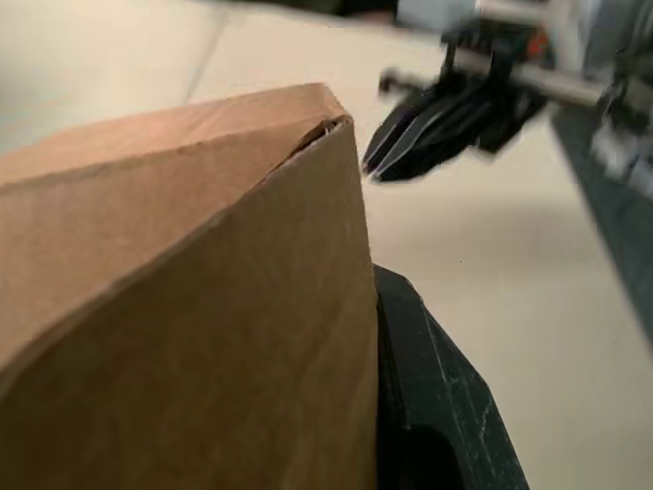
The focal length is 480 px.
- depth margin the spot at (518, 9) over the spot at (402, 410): 15 cm
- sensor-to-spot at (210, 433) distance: 5 cm
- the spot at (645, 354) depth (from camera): 36 cm
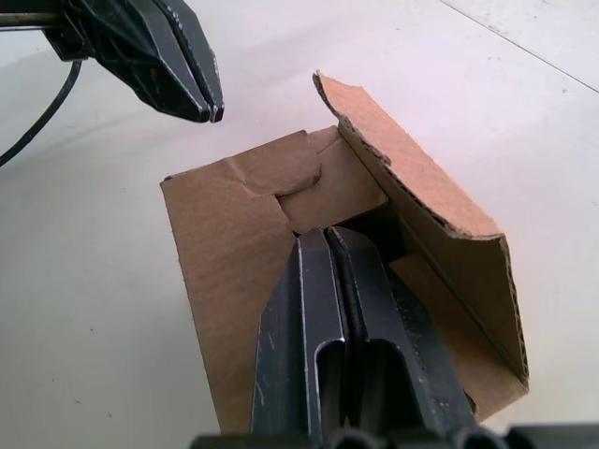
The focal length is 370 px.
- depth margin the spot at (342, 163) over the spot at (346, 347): 7 cm
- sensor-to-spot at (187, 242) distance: 11 cm
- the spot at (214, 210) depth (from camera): 12 cm
